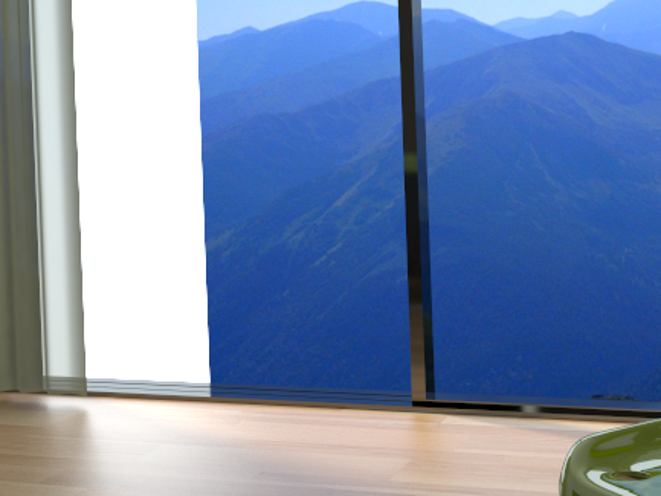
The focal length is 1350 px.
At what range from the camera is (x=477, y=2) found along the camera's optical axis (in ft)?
33.0

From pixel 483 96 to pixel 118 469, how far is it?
277 inches

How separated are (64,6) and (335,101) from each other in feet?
19.9

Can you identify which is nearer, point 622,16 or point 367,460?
point 367,460

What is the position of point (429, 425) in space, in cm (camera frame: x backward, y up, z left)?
(-392, -50, -28)

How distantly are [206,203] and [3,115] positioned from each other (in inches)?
226

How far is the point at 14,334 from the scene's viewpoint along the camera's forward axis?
4426 millimetres

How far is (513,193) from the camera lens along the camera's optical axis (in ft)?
33.3

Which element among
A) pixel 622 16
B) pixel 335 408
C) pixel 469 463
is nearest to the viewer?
pixel 469 463

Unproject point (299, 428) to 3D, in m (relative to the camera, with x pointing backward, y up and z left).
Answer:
(-3.91, -0.51, 0.09)

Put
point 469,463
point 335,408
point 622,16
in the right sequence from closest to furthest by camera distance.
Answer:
point 469,463 < point 335,408 < point 622,16

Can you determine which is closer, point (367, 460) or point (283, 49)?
point (367, 460)

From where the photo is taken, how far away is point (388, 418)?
13.1 ft

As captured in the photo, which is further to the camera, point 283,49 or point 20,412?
point 283,49

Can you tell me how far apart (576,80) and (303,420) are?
6.47 meters

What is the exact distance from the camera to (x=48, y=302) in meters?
4.31

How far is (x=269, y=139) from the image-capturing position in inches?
401

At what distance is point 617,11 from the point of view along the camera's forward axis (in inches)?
387

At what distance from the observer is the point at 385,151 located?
33.6ft

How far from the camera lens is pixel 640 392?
10064mm

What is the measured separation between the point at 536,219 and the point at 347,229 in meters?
1.40

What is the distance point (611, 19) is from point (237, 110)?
9.22ft

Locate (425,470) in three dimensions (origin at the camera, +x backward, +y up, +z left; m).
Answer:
(-3.41, -0.55, -0.23)
